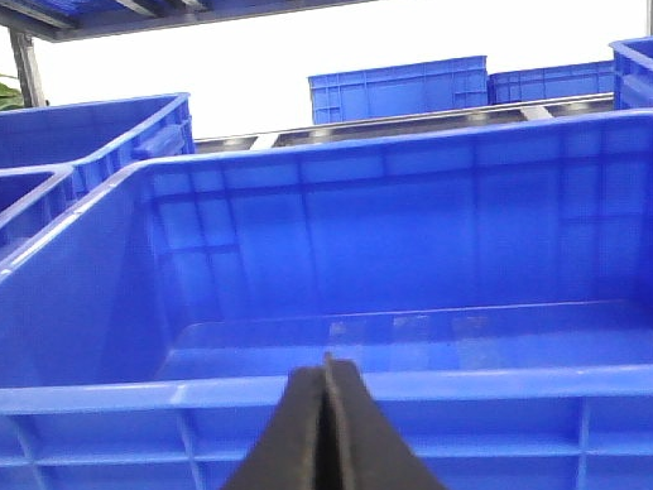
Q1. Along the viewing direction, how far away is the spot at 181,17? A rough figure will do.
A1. I'd say 2.15 meters.

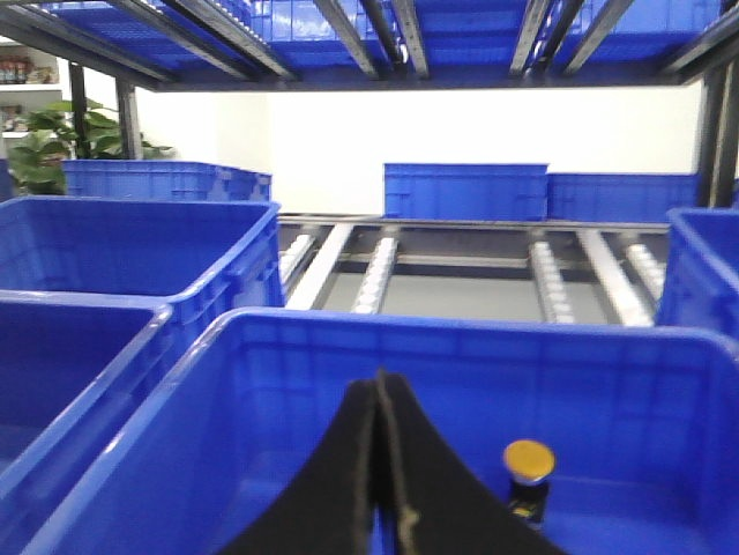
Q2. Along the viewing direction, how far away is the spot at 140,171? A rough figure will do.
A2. I'd say 1.66 meters.

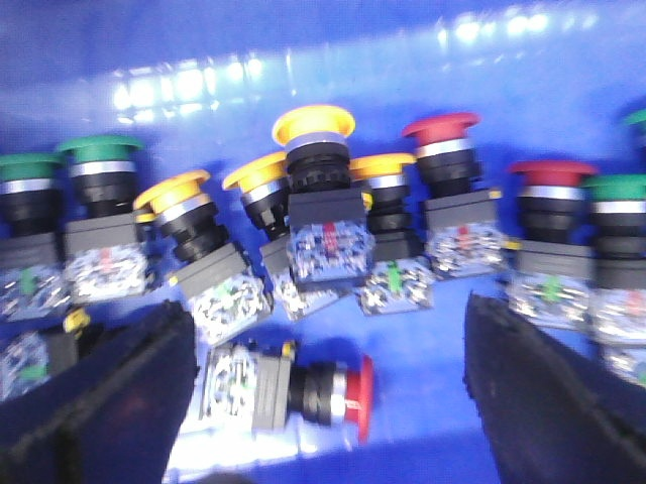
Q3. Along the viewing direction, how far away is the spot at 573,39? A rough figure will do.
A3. I'd say 0.26 meters.

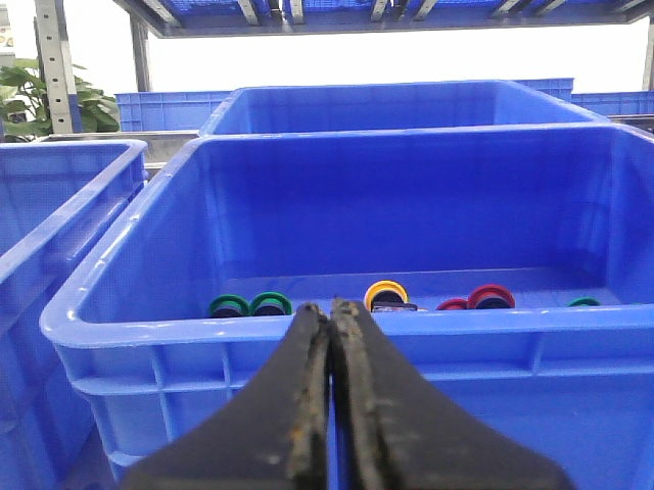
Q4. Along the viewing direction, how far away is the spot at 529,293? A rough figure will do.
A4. I'd say 0.51 meters.

